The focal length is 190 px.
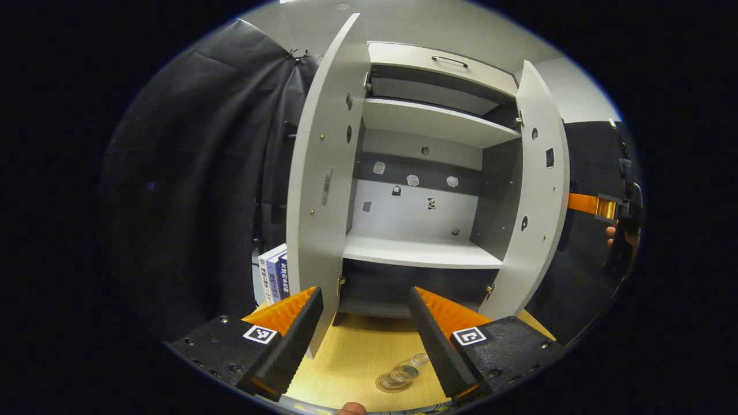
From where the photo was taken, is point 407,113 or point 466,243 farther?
point 466,243

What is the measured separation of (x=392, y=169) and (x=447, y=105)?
15.64 inches

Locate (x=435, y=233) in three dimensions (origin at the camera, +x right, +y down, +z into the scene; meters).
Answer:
(0.266, 0.099, 0.690)

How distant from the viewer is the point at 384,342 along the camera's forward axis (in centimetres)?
43.0

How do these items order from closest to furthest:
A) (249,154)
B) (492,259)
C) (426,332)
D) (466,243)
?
1. (426,332)
2. (492,259)
3. (249,154)
4. (466,243)

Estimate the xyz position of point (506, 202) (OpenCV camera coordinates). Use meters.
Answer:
(0.412, -0.029, 0.437)

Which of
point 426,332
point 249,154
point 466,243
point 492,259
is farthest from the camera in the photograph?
point 466,243

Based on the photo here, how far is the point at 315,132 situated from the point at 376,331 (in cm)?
62.9

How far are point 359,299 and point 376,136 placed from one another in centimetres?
64.0

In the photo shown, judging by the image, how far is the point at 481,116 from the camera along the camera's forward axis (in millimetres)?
578

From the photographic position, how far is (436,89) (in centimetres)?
47.0

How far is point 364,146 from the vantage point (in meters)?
0.656

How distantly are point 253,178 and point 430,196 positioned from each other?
0.672 metres

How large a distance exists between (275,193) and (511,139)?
87.6 centimetres

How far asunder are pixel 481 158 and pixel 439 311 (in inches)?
28.68

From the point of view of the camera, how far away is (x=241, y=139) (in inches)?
19.05

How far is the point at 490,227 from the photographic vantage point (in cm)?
51.0

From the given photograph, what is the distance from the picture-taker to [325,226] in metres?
0.265

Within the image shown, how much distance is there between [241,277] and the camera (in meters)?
0.620

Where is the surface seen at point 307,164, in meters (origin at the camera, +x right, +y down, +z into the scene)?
(-0.060, -0.052, 0.170)

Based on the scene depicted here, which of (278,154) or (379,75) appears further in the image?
(278,154)

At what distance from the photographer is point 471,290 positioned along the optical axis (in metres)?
0.501
